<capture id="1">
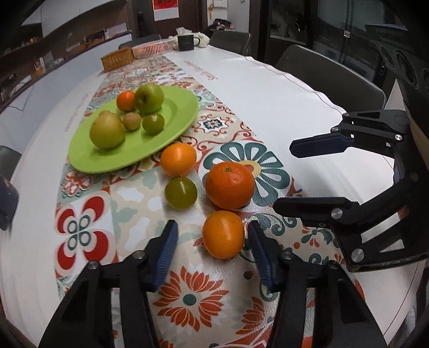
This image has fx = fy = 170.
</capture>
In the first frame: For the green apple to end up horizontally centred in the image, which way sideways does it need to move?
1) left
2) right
2) right
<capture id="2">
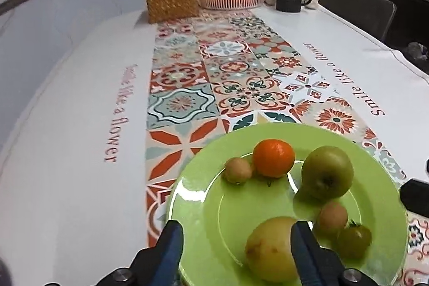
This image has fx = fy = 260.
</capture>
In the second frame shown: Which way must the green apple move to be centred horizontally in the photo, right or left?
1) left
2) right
1) left
